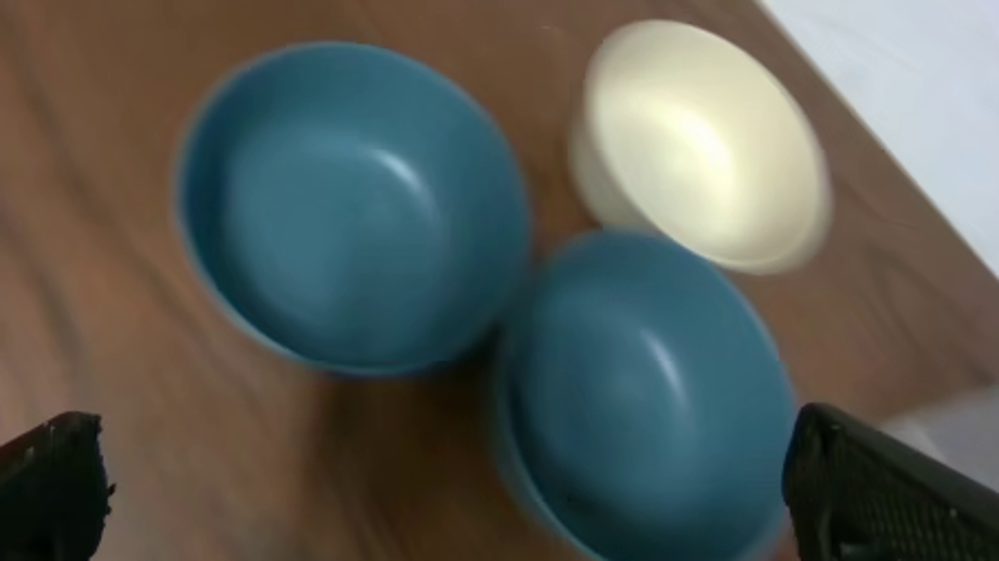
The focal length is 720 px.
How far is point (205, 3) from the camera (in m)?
0.426
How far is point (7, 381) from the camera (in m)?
0.310
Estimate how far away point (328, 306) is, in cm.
37.0
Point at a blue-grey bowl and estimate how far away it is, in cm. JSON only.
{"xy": [350, 205], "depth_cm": 39.8}
